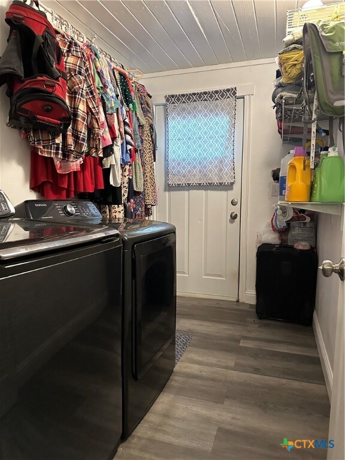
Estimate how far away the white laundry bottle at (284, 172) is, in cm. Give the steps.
Endpoints: (291, 150), (280, 200)
Actual size ≈ 34.6 cm
Apparent size = √((291 − 280)² + (200 − 150)²) = 51 px
Focal length ≈ 300 px
Distance from the camera = focal length × actual size / apparent size = 300 × 34.6 / 51 = 203.5 cm
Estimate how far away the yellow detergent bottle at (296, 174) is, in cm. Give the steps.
Endpoints: (300, 146), (297, 203)
Actual size ≈ 28.8 cm
Apparent size = √((300 − 297)² + (203 − 146)²) = 57 px
Distance from the camera = focal length × actual size / apparent size = 300 × 28.8 / 57 = 151.6 cm
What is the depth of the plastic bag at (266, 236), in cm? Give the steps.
Endpoints: (269, 221), (256, 247)
Actual size ≈ 27.6 cm
Apparent size = √((269 − 256)² + (247 − 221)²) = 29 px
Distance from the camera = focal length × actual size / apparent size = 300 × 27.6 / 29 = 285.5 cm
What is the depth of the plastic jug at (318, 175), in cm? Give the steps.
Endpoints: (322, 150), (316, 202)
Actual size ≈ 25.1 cm
Apparent size = √((322 − 316)² + (202 − 150)²) = 52 px
Distance from the camera = focal length × actual size / apparent size = 300 × 25.1 / 52 = 144.8 cm
